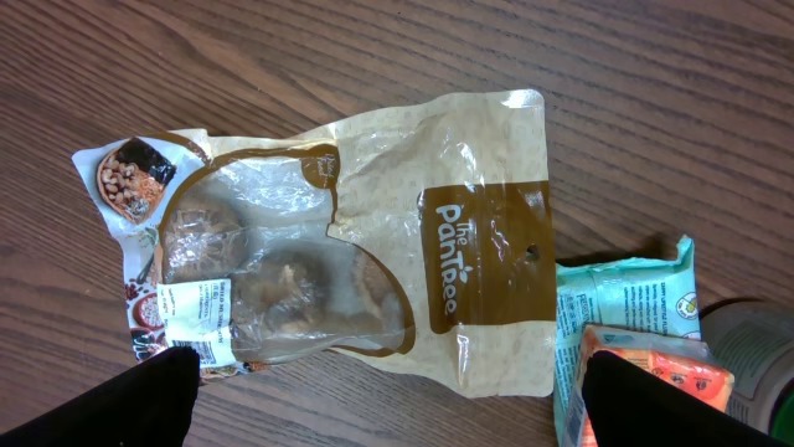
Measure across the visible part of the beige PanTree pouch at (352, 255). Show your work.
Physical span ~ 21.7 cm
Edge pixels: (124, 273), (552, 240)
Span in the image = sqrt((552 - 124)**2 + (273 - 240)**2) = 429 px
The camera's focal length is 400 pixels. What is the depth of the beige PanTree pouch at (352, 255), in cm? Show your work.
Distance = focal length * physical span / span in the image = 400 * 21.7 / 429 = 20.2 cm
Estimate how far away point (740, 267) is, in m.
0.21
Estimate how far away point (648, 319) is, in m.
0.18
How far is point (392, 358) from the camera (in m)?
0.21
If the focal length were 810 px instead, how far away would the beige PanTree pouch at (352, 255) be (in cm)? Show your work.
Distance = focal length * physical span / span in the image = 810 * 21.7 / 429 = 41.0 cm
